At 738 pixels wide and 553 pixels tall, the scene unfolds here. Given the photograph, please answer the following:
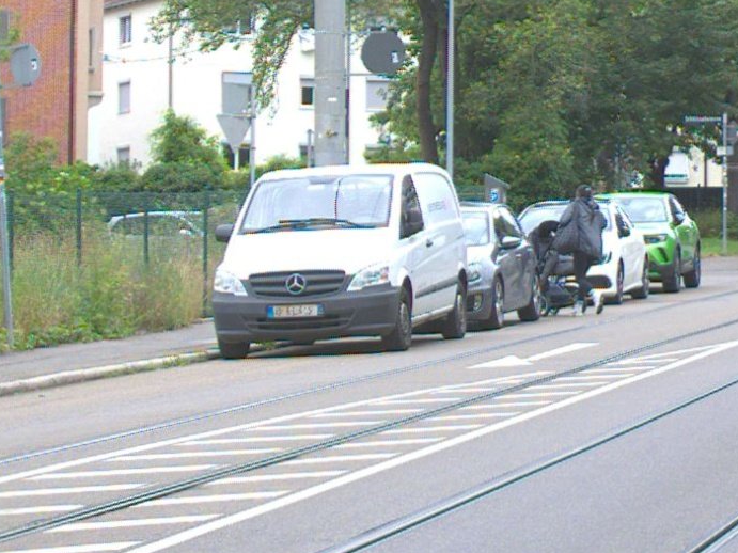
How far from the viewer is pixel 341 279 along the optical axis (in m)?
35.3

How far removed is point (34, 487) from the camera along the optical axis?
1876 cm

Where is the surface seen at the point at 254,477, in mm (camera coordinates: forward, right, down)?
(19444, -606, 1060)

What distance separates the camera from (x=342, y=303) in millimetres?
35256

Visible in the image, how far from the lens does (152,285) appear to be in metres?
39.2

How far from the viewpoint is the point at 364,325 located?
3528cm

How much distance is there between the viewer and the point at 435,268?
35.5 m

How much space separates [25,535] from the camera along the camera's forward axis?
52.6 ft

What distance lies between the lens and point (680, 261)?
170 feet

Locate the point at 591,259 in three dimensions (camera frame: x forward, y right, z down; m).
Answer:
(45.20, 2.75, -0.20)

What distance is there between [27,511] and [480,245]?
67.5 ft

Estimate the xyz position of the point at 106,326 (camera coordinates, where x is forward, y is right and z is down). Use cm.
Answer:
(3684, -263, 50)

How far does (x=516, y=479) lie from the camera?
1897 centimetres

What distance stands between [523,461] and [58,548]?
502cm
